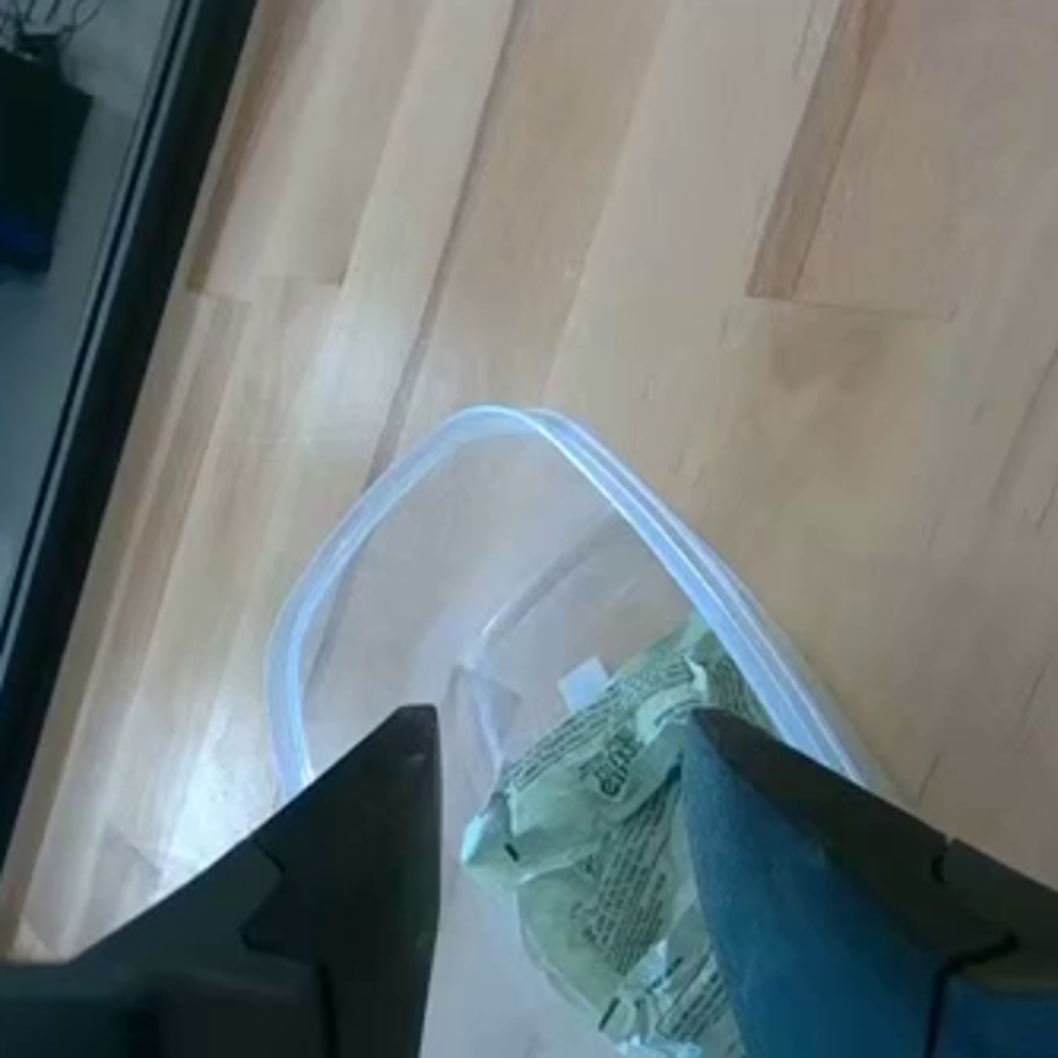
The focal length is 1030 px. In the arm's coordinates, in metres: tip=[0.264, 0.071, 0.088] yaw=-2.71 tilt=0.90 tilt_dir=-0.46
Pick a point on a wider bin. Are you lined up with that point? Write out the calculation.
Wider bin: at (508, 568)
Where the gripper would land if lowered vertically: (858, 806)
Offset right in the picture ≈ -0.073 m
Offset up in the picture ≈ 0.058 m
Picture right, in the arm's axes = (cos(yaw), sin(yaw)) = (cos(-2.71), sin(-2.71)) = (-0.908, -0.418)
Picture up, in the arm's axes = (-sin(yaw), cos(yaw)) = (0.418, -0.908)
Move = offset right × picture right + offset up × picture up = -0.073 × (-0.908, -0.418) + 0.058 × (0.418, -0.908) = (0.091, -0.022) m
Goal = tip + move = (0.264, 0.071) + (0.091, -0.022) = (0.355, 0.049) m
Distance to move = √(0.091² + (-0.022)²) = 0.094 m
Lined up (within 0.02 m)? 0.094 ≥ 0.02, so no
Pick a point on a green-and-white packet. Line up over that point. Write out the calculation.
Green-and-white packet: at (578, 837)
Where the gripper would land if lowered vertically: (858, 806)
Offset right in the picture ≈ -0.033 m
Offset up in the picture ≈ -0.006 m
Picture right, in the arm's axes = (cos(yaw), sin(yaw)) = (cos(-2.71), sin(-2.71)) = (-0.908, -0.418)
Picture up, in the arm's axes = (-sin(yaw), cos(yaw)) = (0.418, -0.908)
Move = offset right × picture right + offset up × picture up = -0.033 × (-0.908, -0.418) + (-0.006) × (0.418, -0.908) = (0.027, 0.019) m
Goal = tip + move = (0.264, 0.071) + (0.027, 0.019) = (0.291, 0.090) m
Distance to move = √(0.027² + 0.019²) = 0.033 m
Already lined up (within 0.02 m)? 0.033 ≥ 0.02, so no
